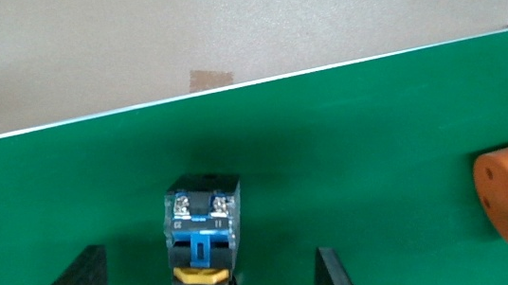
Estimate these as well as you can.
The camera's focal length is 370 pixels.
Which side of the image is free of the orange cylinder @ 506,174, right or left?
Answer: Left
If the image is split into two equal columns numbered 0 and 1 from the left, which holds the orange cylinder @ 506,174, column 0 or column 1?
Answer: Column 1
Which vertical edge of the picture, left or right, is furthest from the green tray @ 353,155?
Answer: Left
